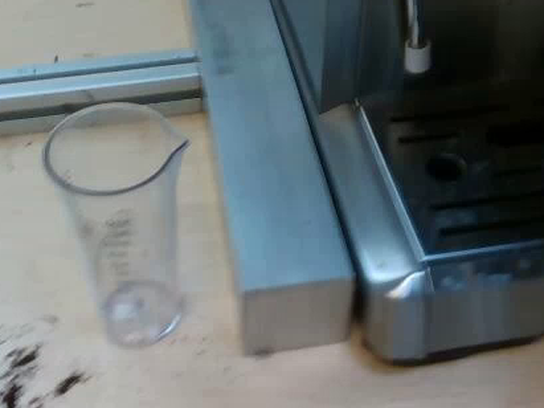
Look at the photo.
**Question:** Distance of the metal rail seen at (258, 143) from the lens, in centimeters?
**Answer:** It's roughly 42.0 cm from the lens.

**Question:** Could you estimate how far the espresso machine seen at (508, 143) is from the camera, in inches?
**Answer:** About 16.2 in.

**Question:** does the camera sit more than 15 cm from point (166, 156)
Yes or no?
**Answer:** yes

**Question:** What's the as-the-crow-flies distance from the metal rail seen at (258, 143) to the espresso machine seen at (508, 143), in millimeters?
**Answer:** approx 127 mm

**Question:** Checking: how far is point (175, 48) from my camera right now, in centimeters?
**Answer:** The depth is 55.6 cm.

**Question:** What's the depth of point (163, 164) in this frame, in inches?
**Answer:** It's about 12.5 in away.

